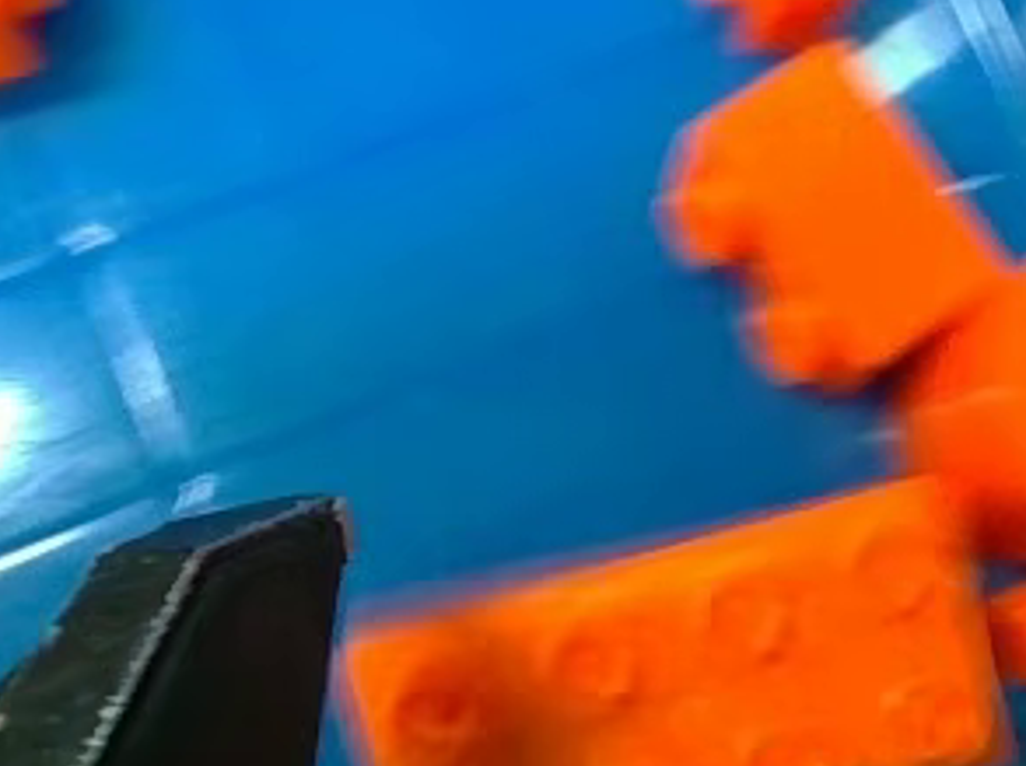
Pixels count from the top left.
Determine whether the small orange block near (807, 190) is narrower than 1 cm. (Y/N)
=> N.
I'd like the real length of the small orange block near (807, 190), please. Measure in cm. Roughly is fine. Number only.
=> 3
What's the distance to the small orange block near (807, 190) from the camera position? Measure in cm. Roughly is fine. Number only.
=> 13
